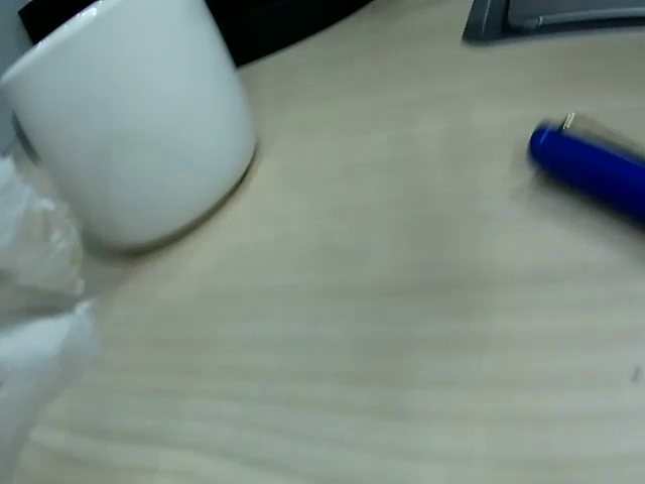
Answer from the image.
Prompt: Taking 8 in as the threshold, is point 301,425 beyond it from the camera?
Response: Nope

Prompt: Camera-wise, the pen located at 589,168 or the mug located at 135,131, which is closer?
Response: The pen

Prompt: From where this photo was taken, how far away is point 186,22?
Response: 7 in

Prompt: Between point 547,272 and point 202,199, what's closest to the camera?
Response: Point 547,272

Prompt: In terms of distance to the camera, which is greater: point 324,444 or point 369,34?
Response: Point 369,34

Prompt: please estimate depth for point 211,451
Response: 5 in

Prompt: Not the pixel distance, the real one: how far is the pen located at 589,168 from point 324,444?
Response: 4 in

